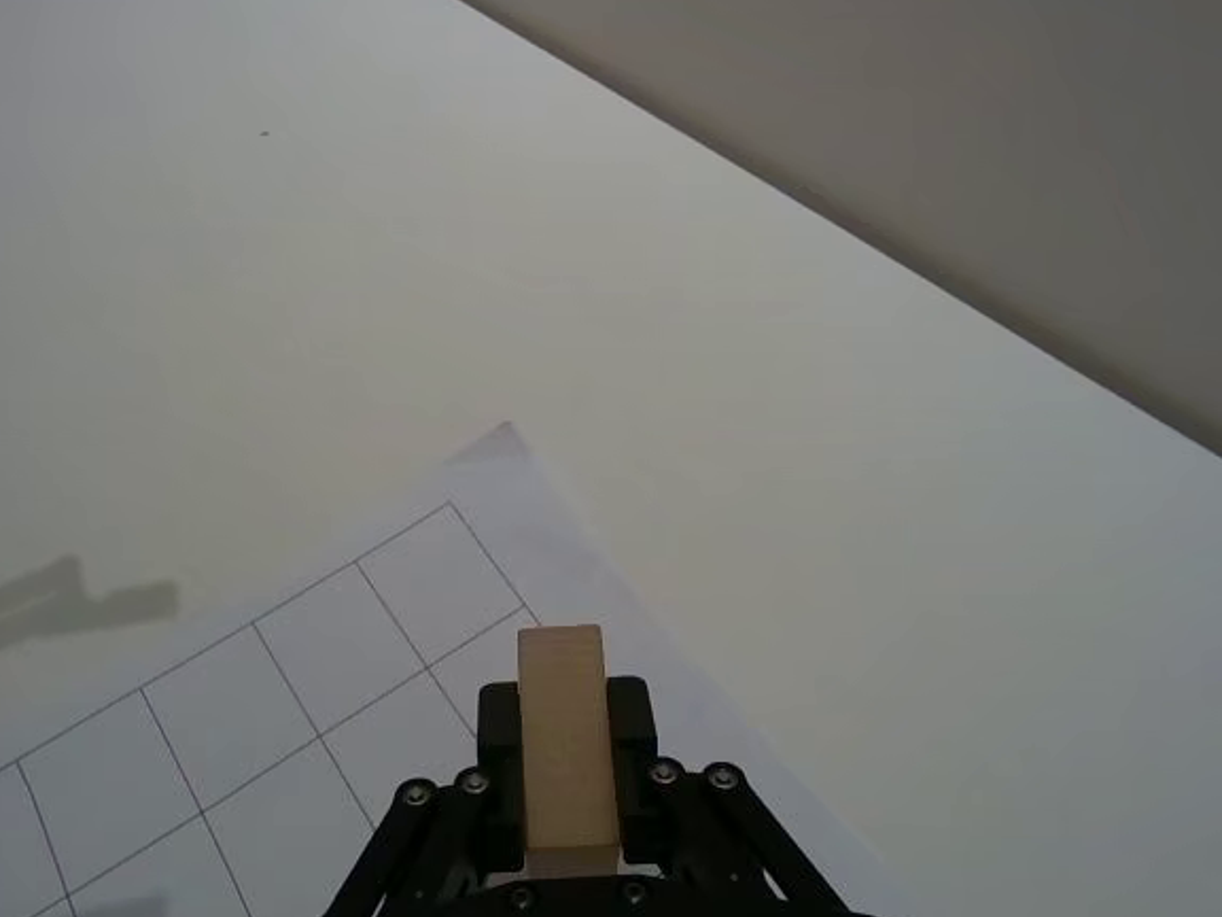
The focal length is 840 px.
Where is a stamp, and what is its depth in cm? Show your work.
Pixel: (563, 748)
Edges: (523, 752), (612, 748)
Span in pixels = √((612 − 523)² + (752 − 748)²) = 89 px
Real span ≈ 1.7 cm
Distance = focal length × real span / span in pixels = 840 × 1.7 / 89 = 16.0 cm
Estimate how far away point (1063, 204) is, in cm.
26.8
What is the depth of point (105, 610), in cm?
24.0
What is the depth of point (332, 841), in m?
0.203
